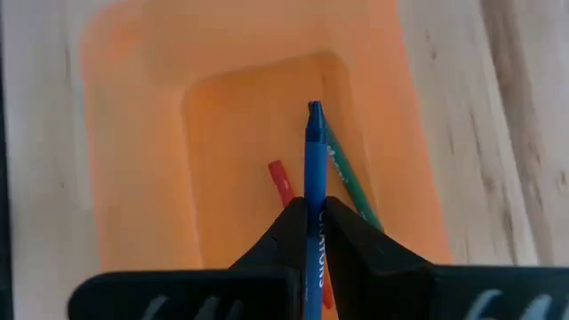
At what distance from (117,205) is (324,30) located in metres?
0.169

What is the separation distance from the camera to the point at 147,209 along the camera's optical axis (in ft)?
0.586

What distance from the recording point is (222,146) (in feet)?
0.575

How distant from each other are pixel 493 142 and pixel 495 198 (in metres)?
0.031

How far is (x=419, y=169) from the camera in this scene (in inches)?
6.34

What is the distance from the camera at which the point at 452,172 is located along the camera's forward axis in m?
0.159

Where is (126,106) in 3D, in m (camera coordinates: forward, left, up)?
(0.186, 0.106, 0.035)

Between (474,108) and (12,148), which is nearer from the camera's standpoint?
(474,108)

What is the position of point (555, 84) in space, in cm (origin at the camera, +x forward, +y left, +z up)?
(15.6, -14.5, 4.2)

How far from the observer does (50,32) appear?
198 mm

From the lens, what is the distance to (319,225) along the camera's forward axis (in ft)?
0.329

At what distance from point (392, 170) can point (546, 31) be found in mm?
115

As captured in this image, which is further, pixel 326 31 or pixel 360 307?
pixel 326 31

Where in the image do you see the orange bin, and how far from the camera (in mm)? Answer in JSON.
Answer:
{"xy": [133, 133], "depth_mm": 184}

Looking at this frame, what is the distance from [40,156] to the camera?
0.191m

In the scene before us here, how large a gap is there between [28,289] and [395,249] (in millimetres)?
234

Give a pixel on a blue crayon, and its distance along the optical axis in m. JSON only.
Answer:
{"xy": [313, 169], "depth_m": 0.101}

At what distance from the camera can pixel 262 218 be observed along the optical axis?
0.555ft

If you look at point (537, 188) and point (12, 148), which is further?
point (12, 148)
